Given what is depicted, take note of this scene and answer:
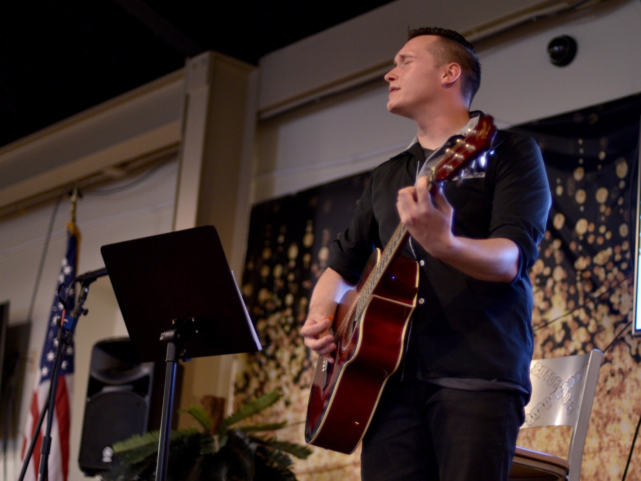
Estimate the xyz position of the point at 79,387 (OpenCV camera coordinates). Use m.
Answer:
(-1.99, 1.21, 5.89)

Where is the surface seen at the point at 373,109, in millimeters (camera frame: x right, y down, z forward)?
(345, -852, 4631)

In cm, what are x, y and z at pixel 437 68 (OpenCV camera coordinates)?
(30, -44, 181)

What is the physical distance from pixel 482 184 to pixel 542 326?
1998 millimetres

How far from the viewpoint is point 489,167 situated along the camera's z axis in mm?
1563

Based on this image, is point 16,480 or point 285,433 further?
point 16,480

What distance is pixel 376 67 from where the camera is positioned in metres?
4.53

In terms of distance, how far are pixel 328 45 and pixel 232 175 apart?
1131 millimetres

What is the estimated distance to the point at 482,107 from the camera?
402 centimetres

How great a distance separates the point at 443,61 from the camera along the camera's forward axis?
182 centimetres

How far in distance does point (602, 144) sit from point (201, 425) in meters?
2.55

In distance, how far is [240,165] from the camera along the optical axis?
5152 mm

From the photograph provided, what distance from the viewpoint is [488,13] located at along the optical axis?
395 cm

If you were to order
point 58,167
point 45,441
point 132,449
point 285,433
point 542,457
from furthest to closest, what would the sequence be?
1. point 58,167
2. point 285,433
3. point 132,449
4. point 45,441
5. point 542,457

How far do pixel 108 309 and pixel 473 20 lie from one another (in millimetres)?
3813

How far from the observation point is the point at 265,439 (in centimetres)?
359

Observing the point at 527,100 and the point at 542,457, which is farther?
the point at 527,100

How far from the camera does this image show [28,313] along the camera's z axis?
6547 mm

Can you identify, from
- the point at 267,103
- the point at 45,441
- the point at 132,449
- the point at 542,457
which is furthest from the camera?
the point at 267,103

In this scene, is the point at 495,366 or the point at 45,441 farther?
the point at 45,441

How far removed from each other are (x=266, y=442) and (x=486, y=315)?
233 cm

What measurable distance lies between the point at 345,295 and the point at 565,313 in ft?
5.89

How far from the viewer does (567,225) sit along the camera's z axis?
336 centimetres
